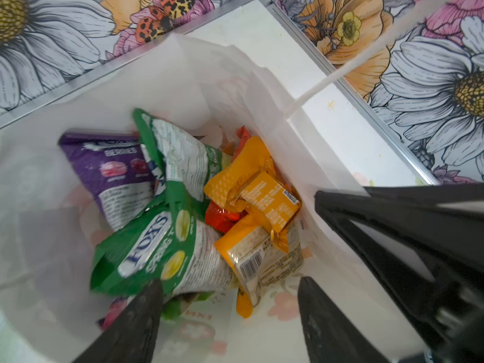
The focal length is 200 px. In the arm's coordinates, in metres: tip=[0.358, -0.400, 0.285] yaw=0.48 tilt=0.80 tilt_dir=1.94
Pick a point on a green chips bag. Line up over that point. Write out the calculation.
Green chips bag: pixel (184, 157)
Spot straight below the gripper: (220, 275)
Offset right in the image ≈ -0.030 m
Offset up in the image ≈ 0.081 m
Image right, in the arm's axes = (cos(yaw), sin(yaw)) = (cos(0.48), sin(0.48)) = (0.887, 0.462)
Image up, in the arm's axes = (-sin(yaw), cos(yaw)) = (-0.462, 0.887)
Move = offset right × image right + offset up × image up = -0.030 × (0.887, 0.462) + 0.081 × (-0.462, 0.887) = (-0.064, 0.058) m
New position = tip + move = (0.358, -0.400) + (-0.064, 0.058) = (0.294, -0.342) m
Length of the move = √((-0.064)² + 0.058²) = 0.086 m
Lined up to begin with (within 0.02 m)? 0.086 ≥ 0.02, so no
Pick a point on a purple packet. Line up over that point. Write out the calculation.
Purple packet: pixel (109, 169)
Spot straight below the gripper: (220, 275)
Offset right in the image ≈ -0.083 m
Offset up in the image ≈ 0.069 m
Image right, in the arm's axes = (cos(yaw), sin(yaw)) = (cos(0.48), sin(0.48)) = (0.887, 0.462)
Image up, in the arm's axes = (-sin(yaw), cos(yaw)) = (-0.462, 0.887)
Move = offset right × image right + offset up × image up = -0.083 × (0.887, 0.462) + 0.069 × (-0.462, 0.887) = (-0.105, 0.023) m
New position = tip + move = (0.358, -0.400) + (-0.105, 0.023) = (0.253, -0.377) m
Length of the move = √((-0.105)² + 0.023²) = 0.107 m
Lined up to begin with (within 0.02 m)? 0.107 ≥ 0.02, so no
